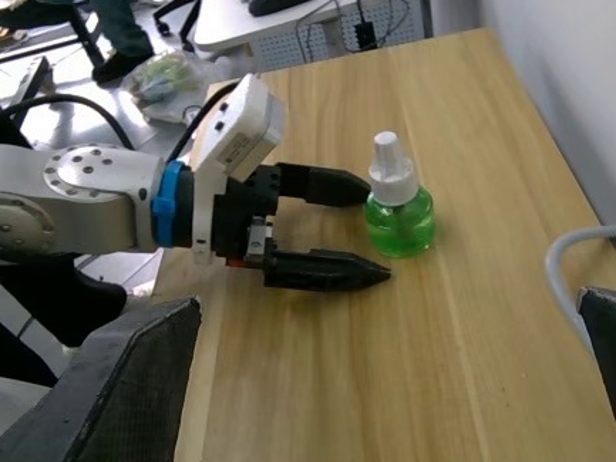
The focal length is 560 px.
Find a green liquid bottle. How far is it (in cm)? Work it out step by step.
Pixel: (400, 206)
Edge pixels: (392, 133), (403, 256)
Apparent size = sqrt((403 - 392)**2 + (256 - 133)**2) = 123 px
Actual size ~ 8.1 cm
Distance = focal length * actual size / apparent size = 560 * 8.1 / 123 = 36.9 cm
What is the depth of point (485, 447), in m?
0.27
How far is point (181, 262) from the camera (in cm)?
40.3
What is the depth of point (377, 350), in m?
0.32
